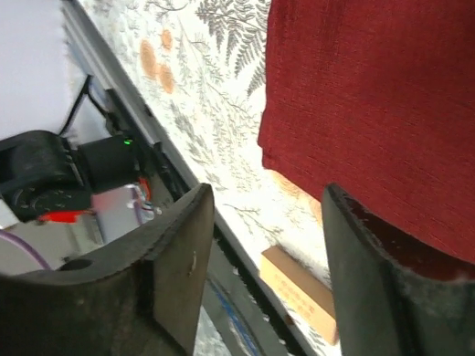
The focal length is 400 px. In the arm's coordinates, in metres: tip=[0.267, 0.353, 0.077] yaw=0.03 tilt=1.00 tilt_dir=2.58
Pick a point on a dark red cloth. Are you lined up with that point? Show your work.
Dark red cloth: at (460, 45)
Spot straight below the gripper: (383, 144)
Gap right in the picture ≈ 0.031 m
Gap up in the picture ≈ 0.050 m
Picture right, in the arm's axes = (cos(yaw), sin(yaw)) = (cos(0.03), sin(0.03)) = (1.000, 0.030)
Picture up, in the arm's axes = (-sin(yaw), cos(yaw)) = (-0.030, 1.000)
Move = gap right * picture right + gap up * picture up = 0.031 * (1.000, 0.030) + 0.050 * (-0.030, 1.000) = (0.029, 0.051) m
New position = tip + move = (0.267, 0.353) + (0.029, 0.051) = (0.296, 0.404) m
Length of the move = sqrt(0.029^2 + 0.051^2) = 0.059 m
Lined up (within 0.02 m)? 0.059 >= 0.02, so no
